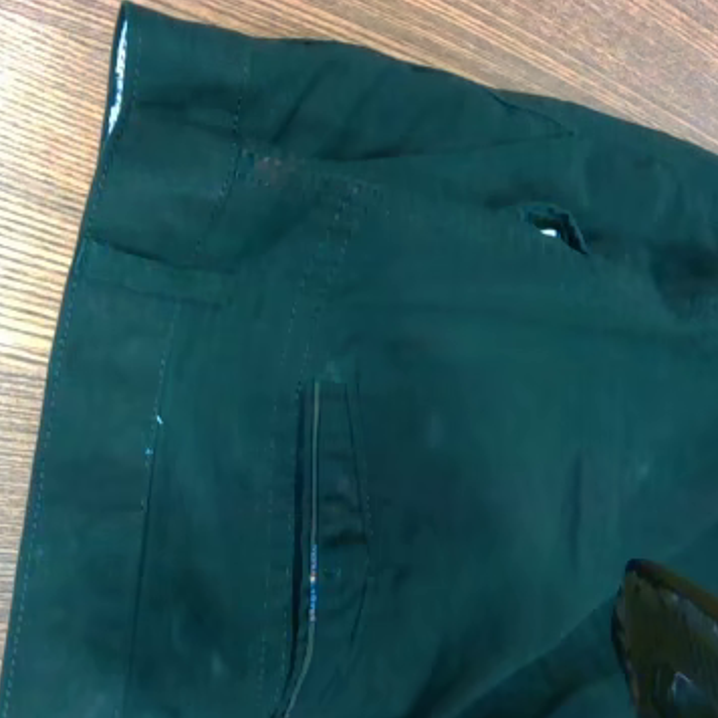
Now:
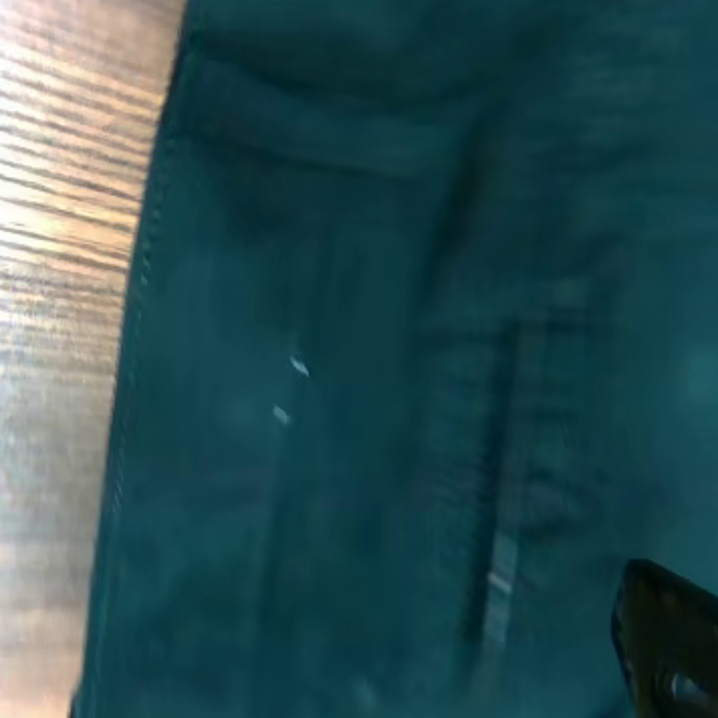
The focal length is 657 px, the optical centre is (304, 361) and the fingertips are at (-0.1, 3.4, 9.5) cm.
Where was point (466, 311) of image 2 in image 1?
[272, 385]
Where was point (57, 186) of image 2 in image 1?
[9, 313]
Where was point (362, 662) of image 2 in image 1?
[212, 636]
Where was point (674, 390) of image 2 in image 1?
[418, 438]
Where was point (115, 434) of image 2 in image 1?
[37, 470]
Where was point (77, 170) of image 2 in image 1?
[21, 303]
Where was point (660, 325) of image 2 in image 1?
[402, 395]
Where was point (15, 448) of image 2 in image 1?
out of view
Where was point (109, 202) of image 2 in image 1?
[40, 322]
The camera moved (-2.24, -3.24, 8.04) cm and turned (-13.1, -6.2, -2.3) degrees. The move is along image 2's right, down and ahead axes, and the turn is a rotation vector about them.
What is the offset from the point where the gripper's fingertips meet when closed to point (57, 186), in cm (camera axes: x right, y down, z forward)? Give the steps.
In image 1: (9, 313)
Lens distortion: small
With the camera's turn undone = (9, 313) rotated by (13.1, 6.2, 2.3) degrees = (85, 151)
Disparity in y = 151 - 186 = -35 px
Pixels from centre = 151 - 361 = -210 px
Depth = (focal length · move down - pixels from centre · move ahead) / disparity = (657 · (-3.24) - (-210) · 8.04) / (-35) = (-2128.68 - (-1688.4)) / (-35) = -440.28 / (-35) = 12.6 cm
Right of the camera = (x - centre x) · depth / focal length = (57 - 304) · 12.6 / 657 = -4.7 cm
Down from the camera = (y - centre y) · depth / focal length = (186 - 361) · 12.6 / 657 = -3.4 cm
From the fingertips = (right, down, depth) - fingertips = (-4.7, -3.4, 12.6) - (-0.1, 3.4, 9.5) = (-4.6, -6.8, 3.1) cm
If I closed now, would that point be between the fingertips? no
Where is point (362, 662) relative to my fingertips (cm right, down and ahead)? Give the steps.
In image 1: (212, 636)
Lens distortion: small
With the camera's turn undone = (212, 636) rotated by (13.1, 6.2, 2.3) degrees = (280, 468)
Disparity in y = 468 - 662 = -194 px
Pixels from centre = 468 - 361 = 107 px
Depth = (focal length · move down - pixels from centre · move ahead) / disparity = (657 · (-3.24) - 107 · 8.04) / (-194) = (-2128.68 - 860.28) / (-194) = -2988.96 / (-194) = 15.4 cm
Right of the camera = (x - centre x) · depth / focal length = (362 - 304) · 15.4 / 657 = 1.4 cm
Down from the camera = (y - centre y) · depth / focal length = (662 - 361) · 15.4 / 657 = 7.1 cm
From the fingertips = (right, down, depth) - fingertips = (1.4, 7.1, 15.4) - (-0.1, 3.4, 9.5) = (1.5, 3.7, 5.9) cm
If I closed now, would that point be between the fingertips? no
